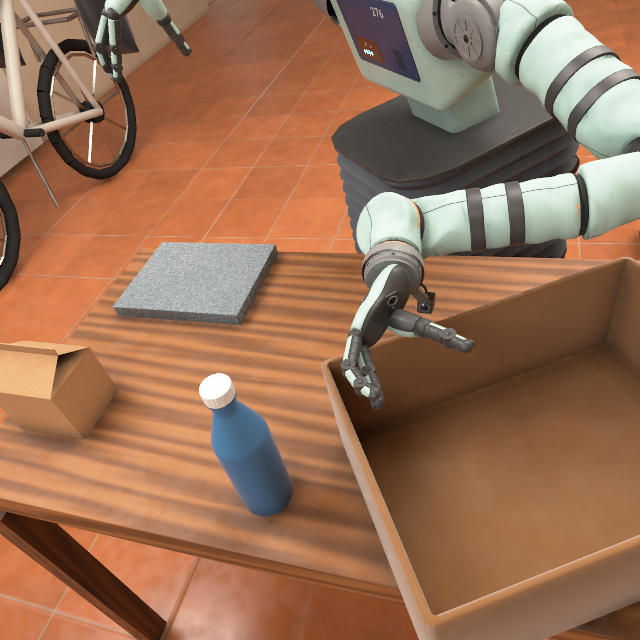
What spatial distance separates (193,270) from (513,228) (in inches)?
25.71

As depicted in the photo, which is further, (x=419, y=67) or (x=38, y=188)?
(x=38, y=188)

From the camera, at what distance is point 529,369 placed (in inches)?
29.44

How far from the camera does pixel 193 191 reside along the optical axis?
2.728m

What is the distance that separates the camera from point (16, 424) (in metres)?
0.876

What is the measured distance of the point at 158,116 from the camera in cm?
356.8

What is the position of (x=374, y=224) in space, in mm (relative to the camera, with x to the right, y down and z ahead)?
(61, -107, 610)

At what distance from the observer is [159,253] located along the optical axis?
1.115 meters

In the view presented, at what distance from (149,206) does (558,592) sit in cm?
260.4

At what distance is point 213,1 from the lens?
564.4 centimetres

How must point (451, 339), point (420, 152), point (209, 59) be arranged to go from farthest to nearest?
point (209, 59), point (420, 152), point (451, 339)

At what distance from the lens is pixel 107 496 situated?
74.5 cm

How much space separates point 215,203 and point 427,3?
1.971 metres

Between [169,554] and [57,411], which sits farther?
[169,554]

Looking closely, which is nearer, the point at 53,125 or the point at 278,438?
the point at 278,438

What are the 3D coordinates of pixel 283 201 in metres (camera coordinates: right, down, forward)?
(-0.167, -0.541, 2.494)

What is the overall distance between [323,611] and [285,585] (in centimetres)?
10.8

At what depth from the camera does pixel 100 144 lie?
3.408 meters

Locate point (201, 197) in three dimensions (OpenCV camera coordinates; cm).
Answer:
(-57.9, -59.8, 266.8)

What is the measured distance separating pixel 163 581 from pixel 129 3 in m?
1.217

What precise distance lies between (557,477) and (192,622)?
96.5 centimetres

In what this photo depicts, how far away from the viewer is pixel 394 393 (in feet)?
2.289

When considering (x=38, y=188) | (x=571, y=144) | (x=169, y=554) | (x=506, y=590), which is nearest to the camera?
(x=506, y=590)
